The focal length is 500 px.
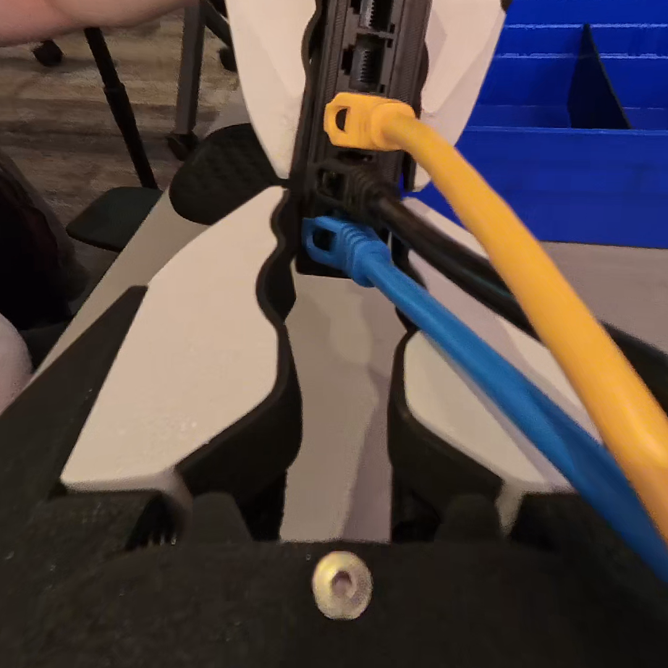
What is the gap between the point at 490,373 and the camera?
2.72 inches

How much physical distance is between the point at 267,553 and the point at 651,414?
3.9 centimetres

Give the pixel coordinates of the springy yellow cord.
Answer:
(555, 307)

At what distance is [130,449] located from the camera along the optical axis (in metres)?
0.069

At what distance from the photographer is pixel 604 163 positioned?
27.4cm

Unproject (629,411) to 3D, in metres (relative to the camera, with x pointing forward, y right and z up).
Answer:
(0.046, 0.026, -0.006)

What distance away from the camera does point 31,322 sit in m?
0.715

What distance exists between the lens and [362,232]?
0.107m

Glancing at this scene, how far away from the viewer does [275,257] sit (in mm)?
99

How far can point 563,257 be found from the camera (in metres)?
0.340

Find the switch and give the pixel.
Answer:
(366,82)

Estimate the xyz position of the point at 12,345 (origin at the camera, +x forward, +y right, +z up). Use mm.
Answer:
(426, -264, -1)

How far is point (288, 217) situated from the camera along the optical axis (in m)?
0.118
